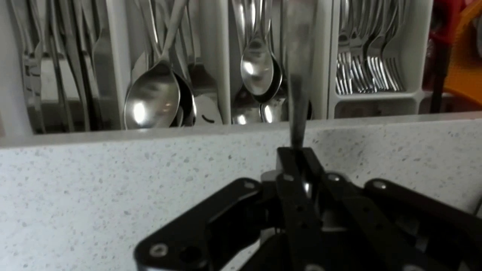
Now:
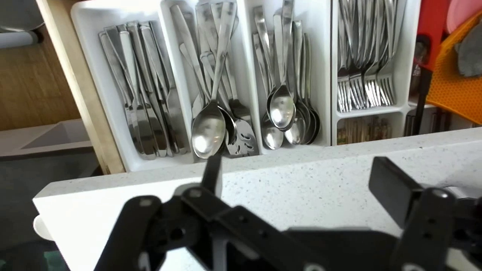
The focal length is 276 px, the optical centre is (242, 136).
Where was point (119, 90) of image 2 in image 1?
[17, 26]
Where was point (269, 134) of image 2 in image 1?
[242, 116]
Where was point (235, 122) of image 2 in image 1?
[194, 96]
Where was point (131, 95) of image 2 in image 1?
[35, 35]
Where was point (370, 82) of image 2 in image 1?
[374, 60]
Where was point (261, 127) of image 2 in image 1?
[232, 108]
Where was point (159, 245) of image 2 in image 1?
on the gripper
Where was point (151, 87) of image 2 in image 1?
[70, 27]
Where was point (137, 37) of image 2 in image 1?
out of view
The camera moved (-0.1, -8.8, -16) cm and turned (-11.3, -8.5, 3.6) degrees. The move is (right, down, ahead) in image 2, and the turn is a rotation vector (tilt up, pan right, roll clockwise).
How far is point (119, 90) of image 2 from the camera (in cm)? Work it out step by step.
Same point in image 1: (17, 26)
Lens distortion: small
Corrected for the turn = (17, 26) rotated by (11.3, 8.5, -3.6) degrees = (54, -13)
Disparity in y = -13 - 90 = -103 px
Pixels from centre = -13 - 136 = -149 px
Depth = (focal length × move down - pixels from centre × move ahead) / disparity = (276 × (-8.8) - (-149) × (-16)) / (-103) = (-2428.8 - 2384) / (-103) = -4812.8 / (-103) = 46.7 cm
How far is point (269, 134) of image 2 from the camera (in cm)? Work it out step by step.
Same point in image 1: (242, 116)
Lens distortion: small
Corrected for the turn = (242, 116) rotated by (11.3, 8.5, -3.6) degrees = (281, 58)
Disparity in y = 58 - 134 = -76 px
Pixels from centre = 58 - 136 = -78 px
Depth = (focal length × move down - pixels from centre × move ahead) / disparity = (276 × (-8.8) - (-78) × (-16)) / (-76) = (-2428.8 - 1248) / (-76) = -3676.8 / (-76) = 48.4 cm
